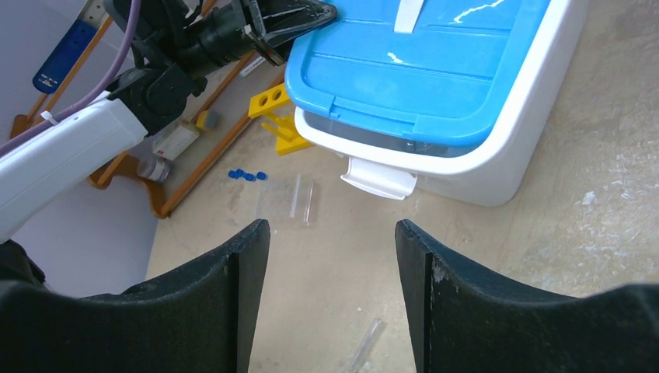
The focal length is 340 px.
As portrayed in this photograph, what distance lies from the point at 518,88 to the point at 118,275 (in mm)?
851

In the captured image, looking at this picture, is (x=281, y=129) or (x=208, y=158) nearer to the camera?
(x=281, y=129)

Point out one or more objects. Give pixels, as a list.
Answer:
- loose clear tube (365, 342)

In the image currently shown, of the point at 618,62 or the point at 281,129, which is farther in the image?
the point at 281,129

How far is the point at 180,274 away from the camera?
0.281ft

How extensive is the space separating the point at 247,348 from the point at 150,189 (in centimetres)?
81.9

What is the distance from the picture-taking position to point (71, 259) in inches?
27.00

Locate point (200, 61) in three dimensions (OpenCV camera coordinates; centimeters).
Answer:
(-14.9, -14.2, 36.6)

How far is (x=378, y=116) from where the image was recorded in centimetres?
31.8

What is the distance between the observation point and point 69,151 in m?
0.32

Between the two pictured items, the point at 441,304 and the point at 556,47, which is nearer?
the point at 441,304

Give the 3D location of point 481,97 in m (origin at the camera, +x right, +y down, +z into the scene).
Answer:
(0.122, -0.078, 0.279)

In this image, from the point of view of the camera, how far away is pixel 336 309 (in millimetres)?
473

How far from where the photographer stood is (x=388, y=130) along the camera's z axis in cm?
31.0

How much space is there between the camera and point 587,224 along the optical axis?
1.116ft

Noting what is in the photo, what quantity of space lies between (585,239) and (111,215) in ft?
2.90

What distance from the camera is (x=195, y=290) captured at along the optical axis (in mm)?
74
